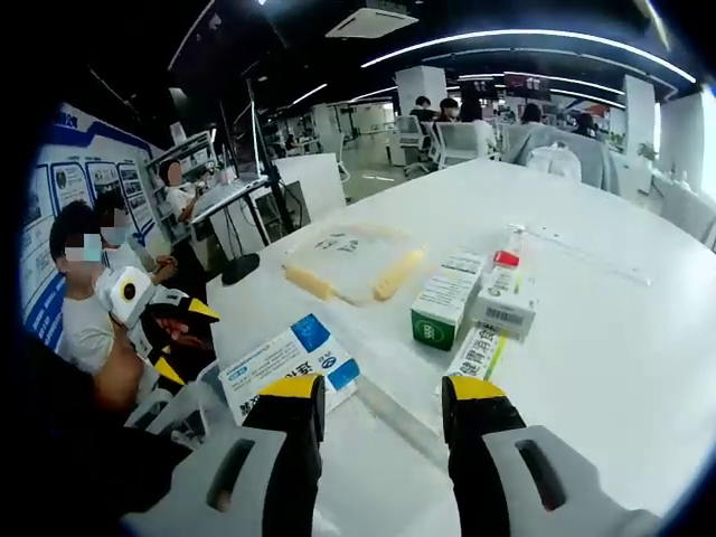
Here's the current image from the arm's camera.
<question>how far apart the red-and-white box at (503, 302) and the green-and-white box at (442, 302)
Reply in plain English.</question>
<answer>About 6.3 cm.</answer>
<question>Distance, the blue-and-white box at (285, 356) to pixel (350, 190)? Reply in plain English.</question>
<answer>Roughly 332.3 cm in a straight line.</answer>
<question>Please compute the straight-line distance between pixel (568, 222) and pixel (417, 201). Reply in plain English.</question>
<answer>About 39.0 cm, straight-line.</answer>
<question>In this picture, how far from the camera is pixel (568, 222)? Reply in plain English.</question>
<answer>About 42.2 cm.</answer>
